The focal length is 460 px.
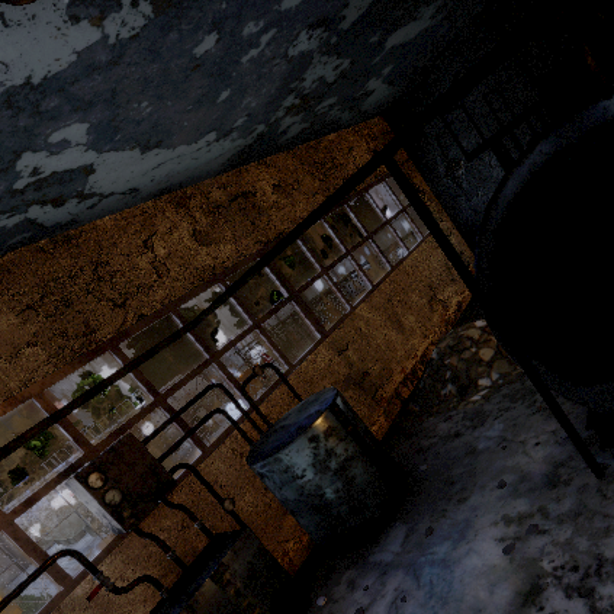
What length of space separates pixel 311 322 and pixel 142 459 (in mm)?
4961

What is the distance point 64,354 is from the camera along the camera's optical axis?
736 cm

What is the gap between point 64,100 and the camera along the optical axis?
5.39m

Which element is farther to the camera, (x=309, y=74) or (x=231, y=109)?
(x=309, y=74)

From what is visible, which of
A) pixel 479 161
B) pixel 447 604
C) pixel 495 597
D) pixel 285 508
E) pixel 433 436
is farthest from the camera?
pixel 479 161

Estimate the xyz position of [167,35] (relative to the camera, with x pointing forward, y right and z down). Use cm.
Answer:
(554, -144, -287)

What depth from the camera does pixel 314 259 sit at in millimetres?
11749

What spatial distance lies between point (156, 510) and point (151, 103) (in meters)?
5.71

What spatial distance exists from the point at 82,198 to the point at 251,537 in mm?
5659

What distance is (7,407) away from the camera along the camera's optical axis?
6684 millimetres

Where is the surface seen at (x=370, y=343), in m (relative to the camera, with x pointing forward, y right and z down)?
(11.65, 1.68, 0.97)

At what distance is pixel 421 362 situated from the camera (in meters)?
12.6

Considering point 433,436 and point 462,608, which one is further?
point 433,436

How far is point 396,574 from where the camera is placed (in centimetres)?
603

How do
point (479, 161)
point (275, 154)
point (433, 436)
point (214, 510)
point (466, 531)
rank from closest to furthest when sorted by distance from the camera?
point (466, 531) < point (214, 510) < point (433, 436) < point (275, 154) < point (479, 161)

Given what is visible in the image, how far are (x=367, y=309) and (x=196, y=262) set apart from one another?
183 inches

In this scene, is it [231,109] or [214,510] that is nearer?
[214,510]

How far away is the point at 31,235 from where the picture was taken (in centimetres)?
759

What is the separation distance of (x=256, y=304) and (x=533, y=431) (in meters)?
29.4

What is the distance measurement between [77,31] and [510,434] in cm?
738

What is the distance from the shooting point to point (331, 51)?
8.93 m

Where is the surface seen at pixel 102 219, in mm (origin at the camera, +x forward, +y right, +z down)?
(8739, -3479, -1442)

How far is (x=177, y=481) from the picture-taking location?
24.6 feet
